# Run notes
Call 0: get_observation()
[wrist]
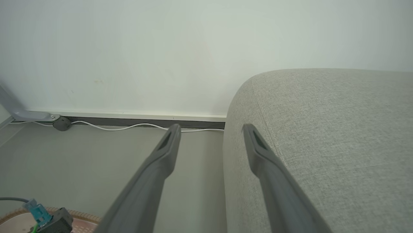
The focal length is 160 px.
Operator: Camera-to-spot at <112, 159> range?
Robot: Roughly 53.6 cm.
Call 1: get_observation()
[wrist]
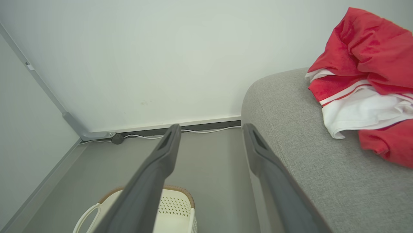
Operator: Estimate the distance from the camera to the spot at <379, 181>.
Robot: Roughly 18.9 cm.
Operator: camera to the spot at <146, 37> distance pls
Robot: Roughly 61.4 cm.
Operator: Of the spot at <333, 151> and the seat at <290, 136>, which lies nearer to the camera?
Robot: The spot at <333, 151>.
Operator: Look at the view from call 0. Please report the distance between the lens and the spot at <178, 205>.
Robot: Roughly 42.8 cm.
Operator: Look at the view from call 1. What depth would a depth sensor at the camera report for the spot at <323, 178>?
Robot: Roughly 21.9 cm.
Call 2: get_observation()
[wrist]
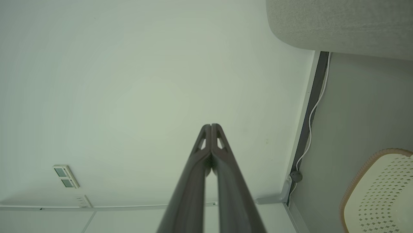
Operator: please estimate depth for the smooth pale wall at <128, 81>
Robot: Roughly 66.2 cm.
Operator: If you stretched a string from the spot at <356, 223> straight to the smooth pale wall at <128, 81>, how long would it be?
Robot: Roughly 89.1 cm.
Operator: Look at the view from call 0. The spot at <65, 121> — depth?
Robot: Roughly 67.6 cm.
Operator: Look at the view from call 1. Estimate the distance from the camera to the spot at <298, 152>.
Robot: Roughly 26.3 cm.
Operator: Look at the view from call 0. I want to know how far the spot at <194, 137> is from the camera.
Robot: Roughly 62.0 cm.
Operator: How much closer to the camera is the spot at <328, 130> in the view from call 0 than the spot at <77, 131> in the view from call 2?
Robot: 57.4 cm.
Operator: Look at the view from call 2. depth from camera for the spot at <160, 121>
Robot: Roughly 75.1 cm.
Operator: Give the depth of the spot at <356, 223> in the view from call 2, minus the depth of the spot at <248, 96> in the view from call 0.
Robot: 10.0 cm.
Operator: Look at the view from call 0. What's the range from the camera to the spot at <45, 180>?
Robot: Roughly 49.2 cm.
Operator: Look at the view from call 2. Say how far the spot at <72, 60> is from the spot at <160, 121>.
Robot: Roughly 42.4 cm.
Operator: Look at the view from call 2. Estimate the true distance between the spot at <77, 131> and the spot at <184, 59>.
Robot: Roughly 62.8 cm.
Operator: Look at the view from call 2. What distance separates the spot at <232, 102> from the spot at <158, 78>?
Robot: Roughly 33.7 cm.
